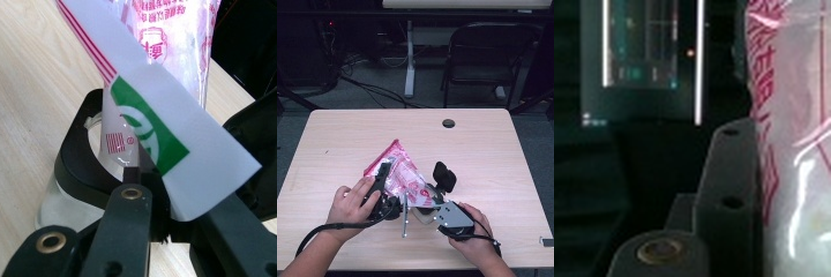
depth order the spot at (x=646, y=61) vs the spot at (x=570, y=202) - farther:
spot at (x=570, y=202)
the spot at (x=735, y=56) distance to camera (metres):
1.66
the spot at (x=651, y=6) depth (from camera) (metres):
1.63
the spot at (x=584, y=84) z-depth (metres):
1.68
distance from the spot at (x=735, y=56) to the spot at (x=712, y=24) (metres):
0.17
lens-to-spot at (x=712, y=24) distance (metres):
1.77
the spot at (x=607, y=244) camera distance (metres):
1.76
